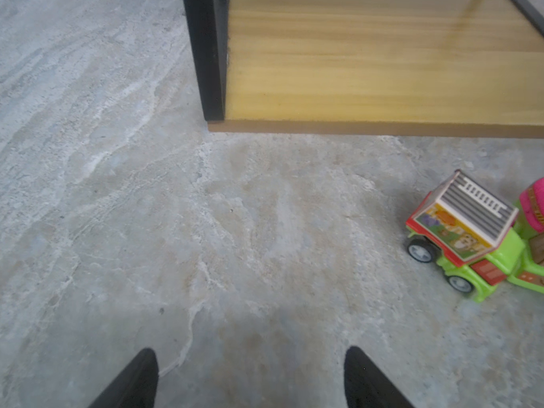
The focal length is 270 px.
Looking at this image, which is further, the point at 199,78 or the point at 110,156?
the point at 110,156

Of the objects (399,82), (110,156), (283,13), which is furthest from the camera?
(283,13)

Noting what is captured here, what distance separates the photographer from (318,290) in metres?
0.139

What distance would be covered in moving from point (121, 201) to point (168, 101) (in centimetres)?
8.1

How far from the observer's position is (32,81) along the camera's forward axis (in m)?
0.189

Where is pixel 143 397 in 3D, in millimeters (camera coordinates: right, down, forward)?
(-39, 55, 78)

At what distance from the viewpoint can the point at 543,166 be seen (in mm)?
195

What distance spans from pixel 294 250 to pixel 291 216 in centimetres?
1.9

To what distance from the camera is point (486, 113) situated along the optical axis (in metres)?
0.199

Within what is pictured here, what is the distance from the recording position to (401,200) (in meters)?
0.170

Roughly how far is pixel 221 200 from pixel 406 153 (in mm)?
128

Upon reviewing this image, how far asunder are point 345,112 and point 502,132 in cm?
11.1

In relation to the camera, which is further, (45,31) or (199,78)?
(45,31)

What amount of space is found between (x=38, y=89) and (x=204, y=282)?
0.189m

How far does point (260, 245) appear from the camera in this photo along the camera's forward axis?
147 millimetres

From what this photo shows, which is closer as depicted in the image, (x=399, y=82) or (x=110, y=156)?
(x=110, y=156)

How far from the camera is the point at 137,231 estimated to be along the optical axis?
144 mm

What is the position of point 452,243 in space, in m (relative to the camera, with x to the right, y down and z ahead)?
(0.083, 0.017, 0.131)

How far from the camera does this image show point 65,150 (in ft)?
0.536

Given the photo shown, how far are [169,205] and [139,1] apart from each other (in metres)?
0.219

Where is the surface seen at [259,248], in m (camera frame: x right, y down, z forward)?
(-0.008, 0.023, 0.146)

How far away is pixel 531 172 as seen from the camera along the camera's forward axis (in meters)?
0.191

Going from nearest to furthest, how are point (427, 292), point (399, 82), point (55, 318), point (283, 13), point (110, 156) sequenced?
point (55, 318)
point (427, 292)
point (110, 156)
point (399, 82)
point (283, 13)
